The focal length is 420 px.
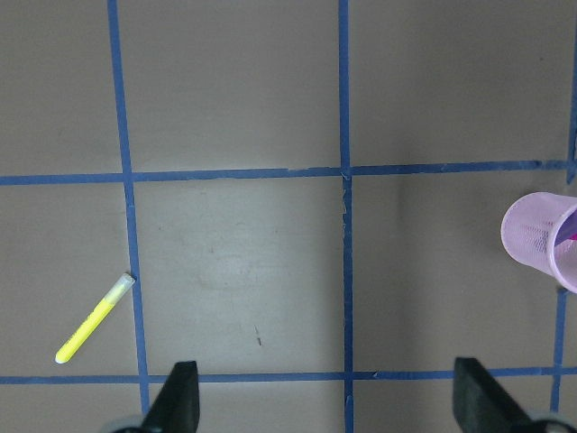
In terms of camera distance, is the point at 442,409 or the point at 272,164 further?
the point at 442,409

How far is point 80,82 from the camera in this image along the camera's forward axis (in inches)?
17.63

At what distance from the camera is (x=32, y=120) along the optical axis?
45.5 centimetres

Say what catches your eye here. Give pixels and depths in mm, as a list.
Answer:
- cup (540, 236): 384 mm

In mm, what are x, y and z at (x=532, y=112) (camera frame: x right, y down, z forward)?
(255, -112, 441)

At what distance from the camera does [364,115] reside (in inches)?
17.54

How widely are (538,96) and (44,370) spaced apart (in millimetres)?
636

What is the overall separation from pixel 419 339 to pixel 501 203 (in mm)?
177

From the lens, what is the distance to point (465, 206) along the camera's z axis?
17.99 inches

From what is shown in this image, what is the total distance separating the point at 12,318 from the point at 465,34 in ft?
1.95

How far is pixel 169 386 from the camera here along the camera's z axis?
126 mm

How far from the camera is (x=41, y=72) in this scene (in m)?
0.45

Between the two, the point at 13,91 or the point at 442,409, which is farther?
the point at 442,409

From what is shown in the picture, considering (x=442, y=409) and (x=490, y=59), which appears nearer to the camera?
(x=490, y=59)

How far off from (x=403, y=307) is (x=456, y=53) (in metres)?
0.28

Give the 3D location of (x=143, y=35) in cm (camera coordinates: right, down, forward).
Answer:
(-15.5, -19.2, 43.9)

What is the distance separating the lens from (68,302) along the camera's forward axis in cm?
48.3

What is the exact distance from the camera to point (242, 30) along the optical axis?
43.6 cm
